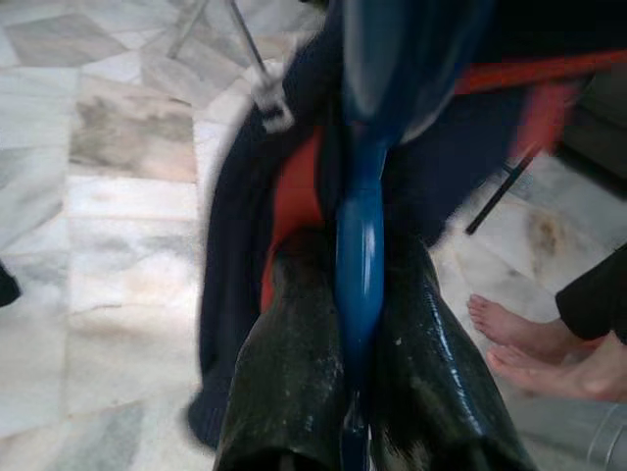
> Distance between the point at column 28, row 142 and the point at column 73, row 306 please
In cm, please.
roughly 46.6 centimetres
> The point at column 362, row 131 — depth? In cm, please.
roughly 7.4 centimetres
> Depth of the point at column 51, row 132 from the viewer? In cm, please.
roughly 98.2 centimetres
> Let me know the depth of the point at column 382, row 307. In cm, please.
roughly 7.1 centimetres
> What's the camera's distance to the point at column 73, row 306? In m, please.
roughly 0.783 metres
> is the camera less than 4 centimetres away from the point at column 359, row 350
no
